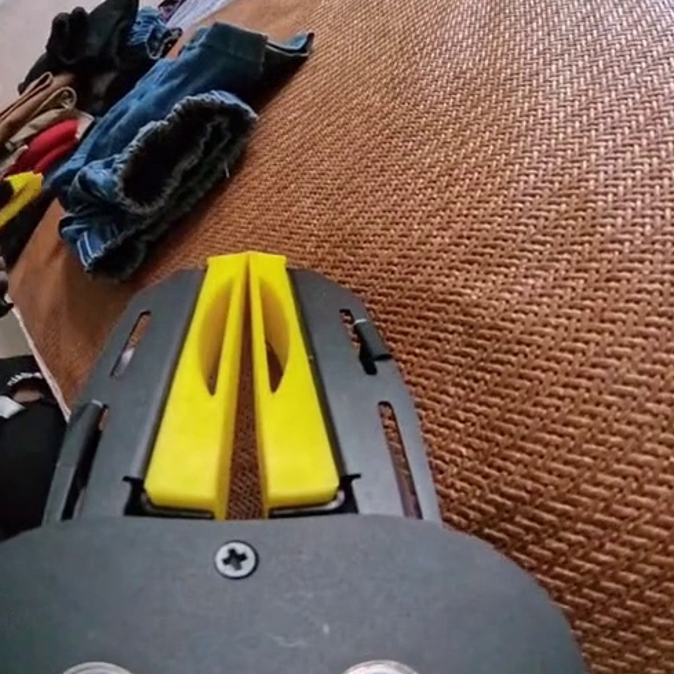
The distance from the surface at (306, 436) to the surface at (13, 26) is 2.03 metres.
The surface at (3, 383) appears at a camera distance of 0.32 metres.
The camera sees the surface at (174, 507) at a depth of 0.06 metres.
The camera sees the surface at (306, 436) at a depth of 0.07 metres.
